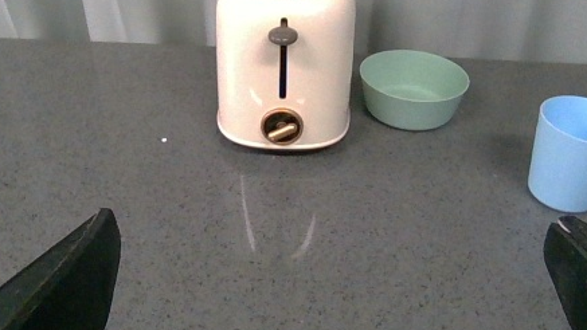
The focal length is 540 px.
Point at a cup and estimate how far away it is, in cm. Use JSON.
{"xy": [566, 150], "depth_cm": 44.1}
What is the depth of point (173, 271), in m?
0.407
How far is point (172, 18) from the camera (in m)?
0.772
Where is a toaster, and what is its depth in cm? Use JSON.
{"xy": [285, 34], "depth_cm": 44.3}
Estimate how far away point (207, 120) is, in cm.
59.8
